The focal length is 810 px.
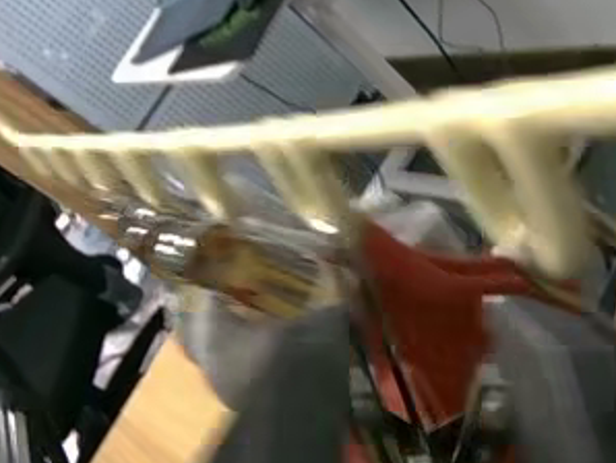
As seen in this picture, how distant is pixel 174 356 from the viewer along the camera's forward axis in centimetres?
68.8

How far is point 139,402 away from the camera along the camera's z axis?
0.690 metres

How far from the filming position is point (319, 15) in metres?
1.167

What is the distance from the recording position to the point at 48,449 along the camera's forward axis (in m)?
0.210
